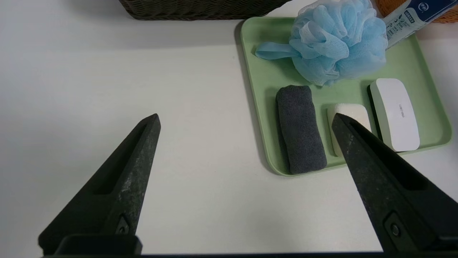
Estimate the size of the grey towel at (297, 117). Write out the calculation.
Physical span: about 12.5 cm
Edge pixels: (290, 85), (309, 171)
Apparent span = sqrt((309 - 290)^2 + (171 - 85)^2) = 88 px
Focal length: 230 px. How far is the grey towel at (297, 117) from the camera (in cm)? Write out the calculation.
Depth = focal length * physical span / apparent span = 230 * 12.5 / 88 = 32.7 cm
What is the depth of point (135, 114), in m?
0.318
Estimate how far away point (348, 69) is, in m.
0.323
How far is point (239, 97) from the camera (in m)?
0.360
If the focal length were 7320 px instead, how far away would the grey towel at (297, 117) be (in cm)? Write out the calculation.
Depth = focal length * physical span / apparent span = 7320 * 12.5 / 88 = 1039.8 cm
